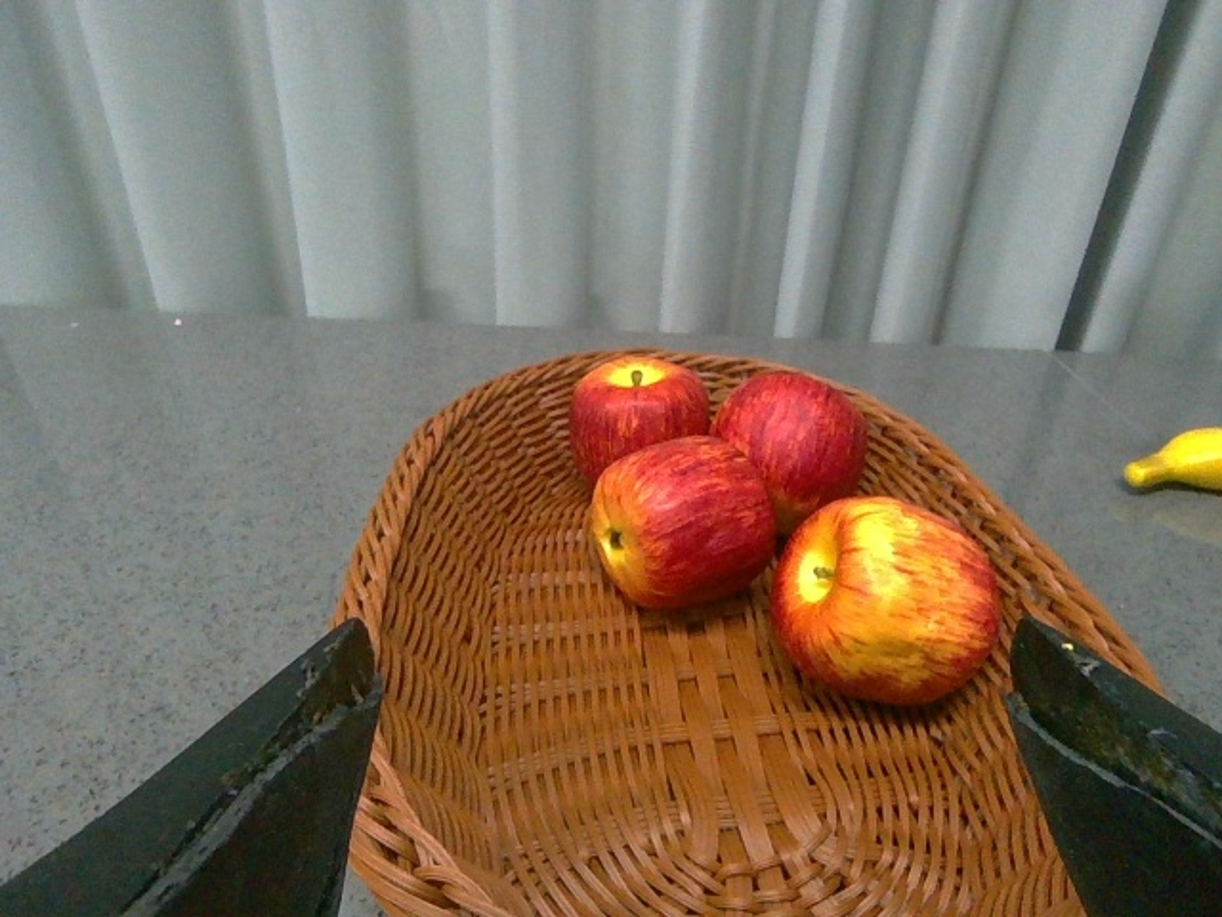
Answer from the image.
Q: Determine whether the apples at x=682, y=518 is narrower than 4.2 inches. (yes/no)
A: Yes.
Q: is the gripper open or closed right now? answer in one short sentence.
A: the gripper is open.
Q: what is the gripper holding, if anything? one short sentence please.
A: the gripper isn't holding anything.
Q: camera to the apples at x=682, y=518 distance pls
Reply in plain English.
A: Its depth is about 10.9 inches.
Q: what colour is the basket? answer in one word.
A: brown
